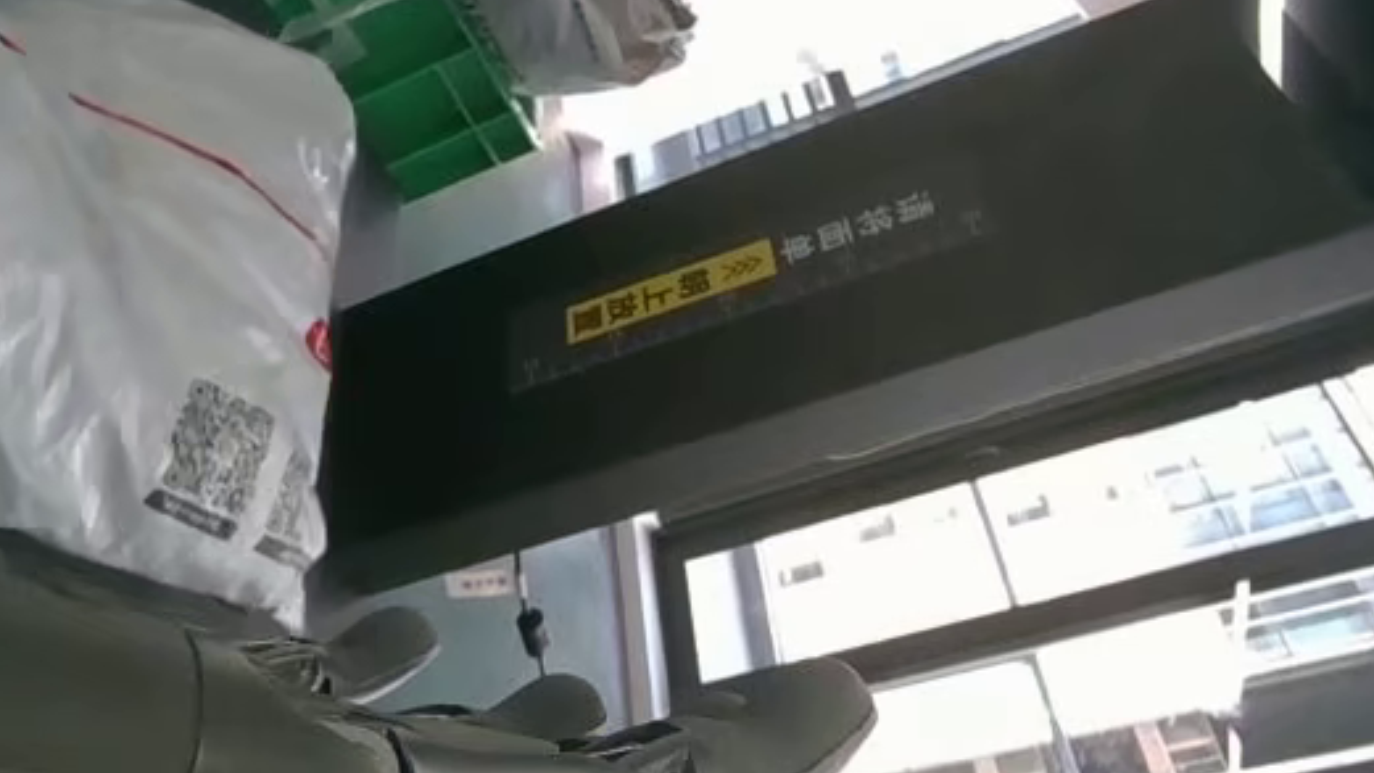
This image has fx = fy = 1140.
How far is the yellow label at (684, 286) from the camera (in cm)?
47.3
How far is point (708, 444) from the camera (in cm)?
42.5
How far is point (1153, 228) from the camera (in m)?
0.388
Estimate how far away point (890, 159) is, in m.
0.458
